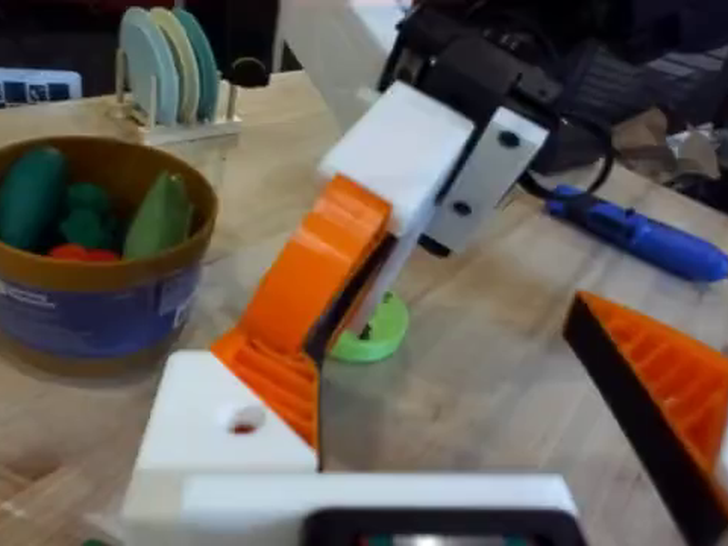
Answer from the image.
Operator: What's the depth to the round blue bucket @ (85, 296)? In m, please.
Robot: 0.264m.
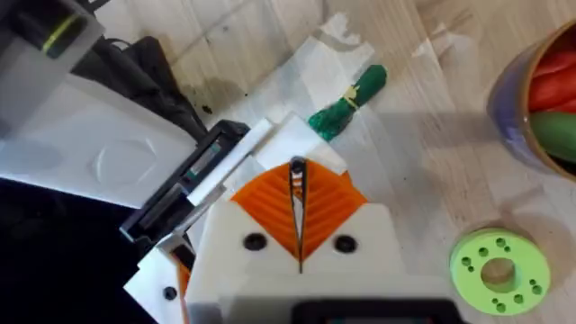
Operator: What's the depth to the green vegetable @ (346, 103)? In m, please.
Robot: 0.348m.
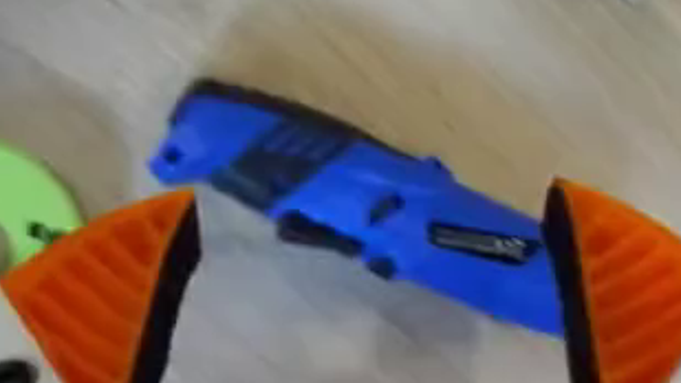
Operator: What's the depth to the screwdriver @ (358, 205)? In m, please.
Robot: 0.314m.
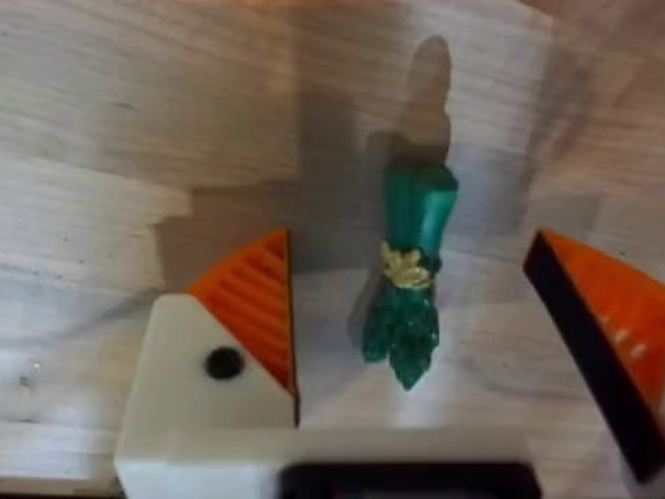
Operator: What's the depth to the counter @ (18, 167)? In m, please.
Robot: 0.164m.
